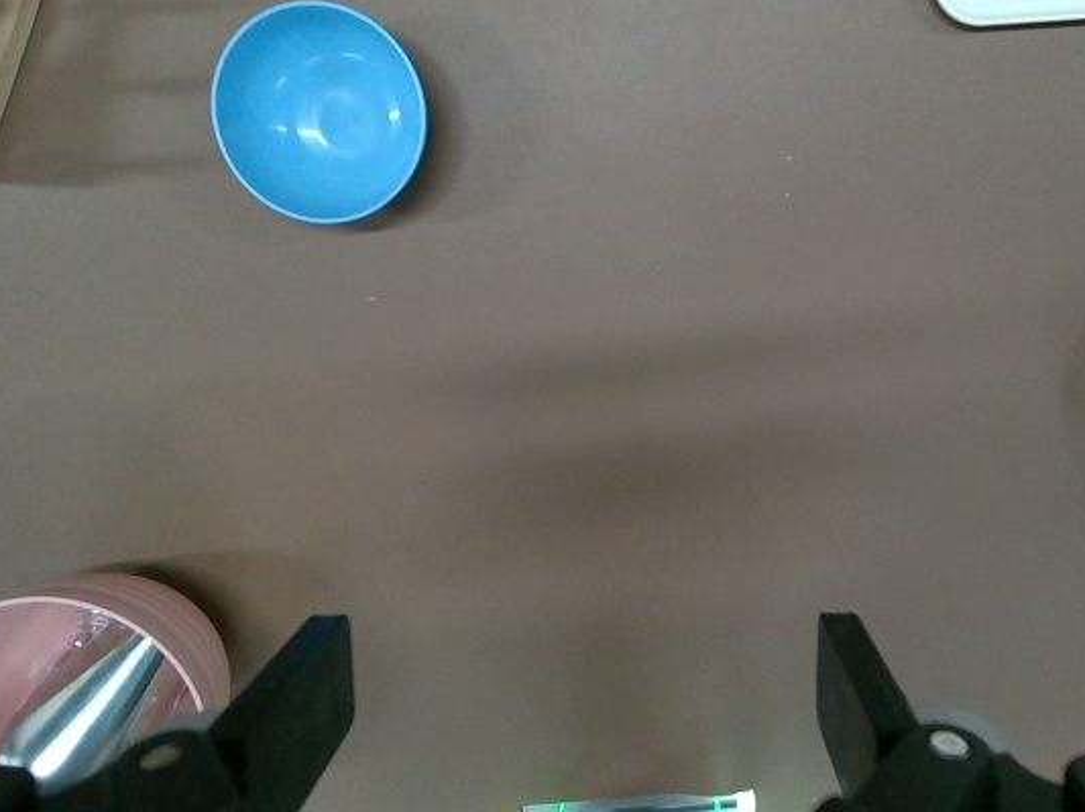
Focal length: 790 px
For a two-finger grasp, how wide is the blue bowl? Measure in m. Number only. 0.13
I want to know how far the blue bowl is from the camera. Measure in m. Number only. 0.52
